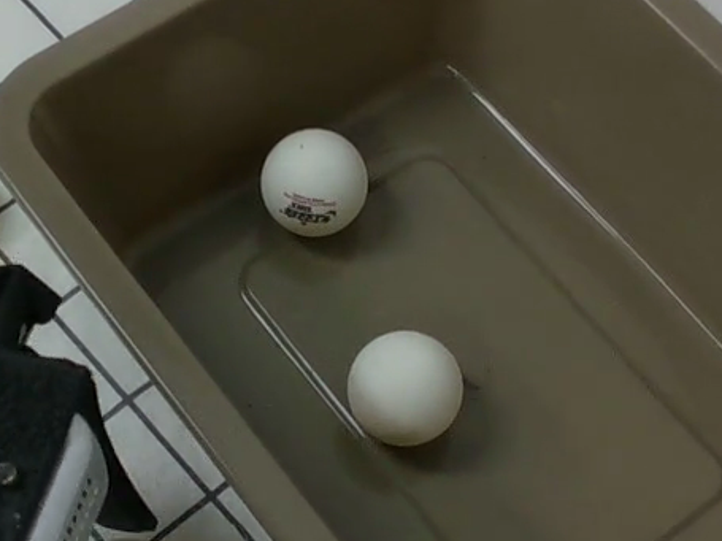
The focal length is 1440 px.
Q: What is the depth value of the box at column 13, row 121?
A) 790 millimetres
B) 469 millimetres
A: B)
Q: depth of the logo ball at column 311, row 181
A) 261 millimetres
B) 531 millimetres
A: B)
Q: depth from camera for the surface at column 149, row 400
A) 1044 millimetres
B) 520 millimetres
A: B)
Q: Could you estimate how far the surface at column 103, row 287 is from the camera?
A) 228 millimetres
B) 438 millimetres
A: B)
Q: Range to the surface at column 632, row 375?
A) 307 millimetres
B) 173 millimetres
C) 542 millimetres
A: C)
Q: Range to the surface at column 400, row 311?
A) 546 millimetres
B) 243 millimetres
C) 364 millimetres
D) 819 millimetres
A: A)
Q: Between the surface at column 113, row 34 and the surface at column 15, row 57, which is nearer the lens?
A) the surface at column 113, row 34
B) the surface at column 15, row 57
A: A)
